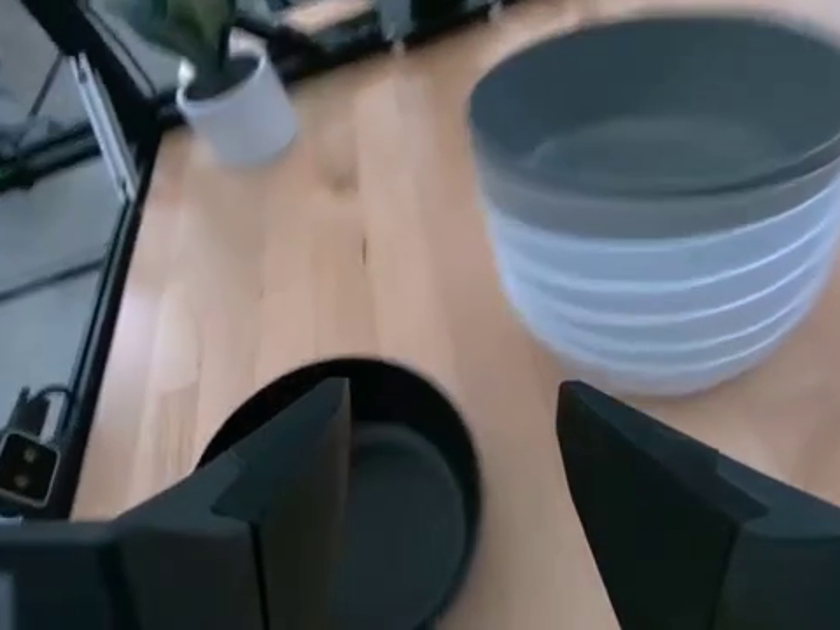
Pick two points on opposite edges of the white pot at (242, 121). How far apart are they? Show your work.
Physical span: about 9.7 cm
Edges: (197, 136), (284, 89)
Span in pixels = sqrt((284 - 197)^2 + (136 - 89)^2) = 99 px
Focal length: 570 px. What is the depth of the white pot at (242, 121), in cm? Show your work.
Distance = focal length * physical span / span in pixels = 570 * 9.7 / 99 = 55.8 cm
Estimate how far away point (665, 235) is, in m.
0.220
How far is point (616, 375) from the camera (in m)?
0.289
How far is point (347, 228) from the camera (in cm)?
48.3
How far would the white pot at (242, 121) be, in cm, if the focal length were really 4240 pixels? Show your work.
Distance = focal length * physical span / span in pixels = 4240 * 9.7 / 99 = 415.4 cm
